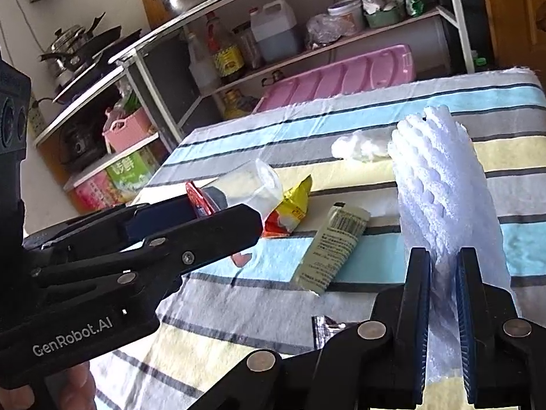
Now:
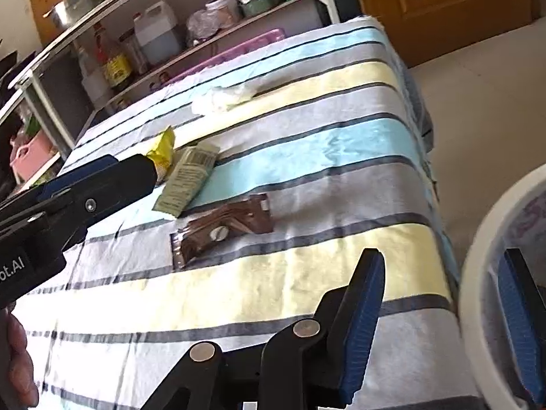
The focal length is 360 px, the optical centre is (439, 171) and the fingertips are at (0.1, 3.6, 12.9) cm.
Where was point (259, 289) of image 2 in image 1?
[430, 408]
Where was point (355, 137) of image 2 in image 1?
[539, 242]
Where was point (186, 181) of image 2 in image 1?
[332, 251]
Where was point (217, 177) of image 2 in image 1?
[367, 251]
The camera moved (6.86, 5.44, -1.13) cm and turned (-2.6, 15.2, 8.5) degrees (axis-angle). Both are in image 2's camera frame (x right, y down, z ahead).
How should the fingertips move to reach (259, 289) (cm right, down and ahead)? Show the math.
Match in image 1: (430, 408)
Lens distortion: too large to triangulate
Estimated depth ≈ 17.0 cm
Right of the camera ≈ -9.7 cm
Down from the camera ≈ 6.4 cm
From the fingertips = (right, down, depth) - fingertips = (-9.7, 6.4, 17.0) - (0.1, 3.6, 12.9) = (-9.8, 2.8, 4.1) cm
If I closed now, would that point be between the fingertips? no
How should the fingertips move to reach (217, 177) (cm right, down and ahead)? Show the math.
Match in image 1: (367, 251)
Lens distortion: large, but it mostly cancels out here
Without the rotation = (367, 251) rotated by (2.6, -15.2, -8.5) degrees = (274, 258)
Shift in y = 258 - 177 = 81 px
Pixels from centre = 258 - 171 = 87 px
Depth = (focal length * move down - pixels from centre * move ahead) / shift = (360 * 5.44 - 87 * (-1.13)) / 81 = (1958.4 - (-98.31)) / 81 = 2056.71 / 81 = 25.4 cm
Right of the camera ≈ -18.2 cm
Down from the camera ≈ 0.5 cm
From the fingertips = (right, down, depth) - fingertips = (-18.2, 0.5, 25.4) - (0.1, 3.6, 12.9) = (-18.3, -3.1, 12.5) cm
If I closed now, would that point be between the fingertips? no
